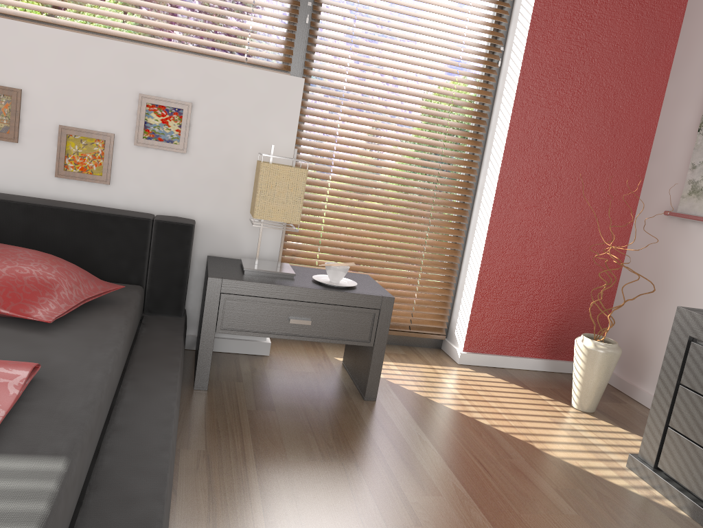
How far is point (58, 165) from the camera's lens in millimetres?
2356

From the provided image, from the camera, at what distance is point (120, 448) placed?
1377 mm

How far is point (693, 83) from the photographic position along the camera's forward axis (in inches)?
112

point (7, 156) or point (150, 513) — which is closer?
point (150, 513)

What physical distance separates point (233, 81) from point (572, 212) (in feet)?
5.74

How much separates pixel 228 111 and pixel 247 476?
1.45 meters

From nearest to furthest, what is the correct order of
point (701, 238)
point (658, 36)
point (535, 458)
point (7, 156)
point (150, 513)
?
point (150, 513) → point (535, 458) → point (7, 156) → point (701, 238) → point (658, 36)

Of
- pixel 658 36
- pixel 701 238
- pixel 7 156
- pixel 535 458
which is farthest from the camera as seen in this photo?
pixel 658 36

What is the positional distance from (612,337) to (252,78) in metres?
2.22

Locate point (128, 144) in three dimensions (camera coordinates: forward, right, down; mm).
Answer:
(2408, -881, -471)

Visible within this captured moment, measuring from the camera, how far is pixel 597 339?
8.69 feet

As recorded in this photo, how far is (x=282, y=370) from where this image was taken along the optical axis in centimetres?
255

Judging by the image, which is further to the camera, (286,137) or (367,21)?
(367,21)

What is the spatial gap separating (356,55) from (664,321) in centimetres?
191

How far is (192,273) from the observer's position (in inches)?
101

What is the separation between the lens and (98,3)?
253 cm

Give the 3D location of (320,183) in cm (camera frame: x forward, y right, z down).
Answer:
(290, -15, -38)

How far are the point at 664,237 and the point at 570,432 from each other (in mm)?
1129

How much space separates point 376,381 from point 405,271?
856mm

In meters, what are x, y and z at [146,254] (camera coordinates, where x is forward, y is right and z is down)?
(2.33, -0.78, -0.04)

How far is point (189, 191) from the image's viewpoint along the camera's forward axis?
250 centimetres

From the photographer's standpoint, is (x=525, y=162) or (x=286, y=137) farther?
(x=525, y=162)

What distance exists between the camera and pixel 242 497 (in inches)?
62.9
